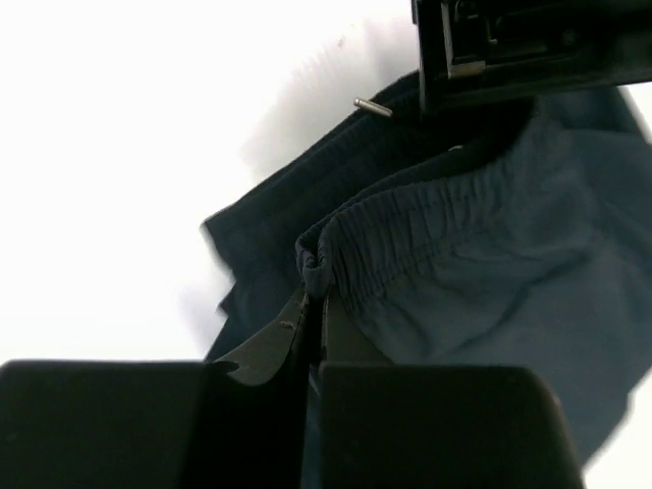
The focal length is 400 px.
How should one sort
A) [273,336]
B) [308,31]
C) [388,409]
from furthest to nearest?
[308,31] > [273,336] > [388,409]

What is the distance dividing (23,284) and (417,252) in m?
0.199

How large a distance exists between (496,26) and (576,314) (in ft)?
0.652

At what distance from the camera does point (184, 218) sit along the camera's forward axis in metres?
0.214

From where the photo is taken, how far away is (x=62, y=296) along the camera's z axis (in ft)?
0.680

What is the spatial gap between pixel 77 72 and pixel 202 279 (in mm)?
120

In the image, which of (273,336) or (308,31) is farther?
(308,31)

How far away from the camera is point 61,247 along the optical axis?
205 millimetres

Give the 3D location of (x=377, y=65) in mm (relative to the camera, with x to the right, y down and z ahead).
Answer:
(24, -100, 225)

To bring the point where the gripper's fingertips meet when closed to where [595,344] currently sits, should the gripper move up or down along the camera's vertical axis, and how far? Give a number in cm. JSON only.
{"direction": "down", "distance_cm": 4.3}

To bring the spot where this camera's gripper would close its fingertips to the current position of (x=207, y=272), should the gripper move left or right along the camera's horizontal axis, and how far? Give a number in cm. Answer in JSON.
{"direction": "left", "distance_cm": 6.3}

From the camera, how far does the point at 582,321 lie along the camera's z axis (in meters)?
0.242

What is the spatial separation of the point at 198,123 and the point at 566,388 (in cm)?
26.8

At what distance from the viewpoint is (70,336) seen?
210 millimetres

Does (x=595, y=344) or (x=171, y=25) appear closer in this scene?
(x=171, y=25)

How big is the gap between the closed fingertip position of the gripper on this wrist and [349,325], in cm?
4.6

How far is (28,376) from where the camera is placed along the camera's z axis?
0.035 m

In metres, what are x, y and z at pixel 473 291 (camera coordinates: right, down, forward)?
(0.076, 0.026, 0.221)

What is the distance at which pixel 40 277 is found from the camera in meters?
0.204

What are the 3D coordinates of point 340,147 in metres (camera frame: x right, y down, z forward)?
(0.003, -0.049, 0.203)

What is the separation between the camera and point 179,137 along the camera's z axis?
0.210 m

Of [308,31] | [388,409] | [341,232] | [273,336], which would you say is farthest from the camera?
[308,31]

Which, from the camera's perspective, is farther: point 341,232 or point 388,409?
point 341,232

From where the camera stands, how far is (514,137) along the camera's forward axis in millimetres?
201

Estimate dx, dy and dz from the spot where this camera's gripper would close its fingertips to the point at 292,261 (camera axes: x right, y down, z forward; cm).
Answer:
(-1.5, -1.0, 5.6)

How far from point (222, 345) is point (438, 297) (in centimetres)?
12.0

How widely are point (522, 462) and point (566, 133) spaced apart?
0.240 meters
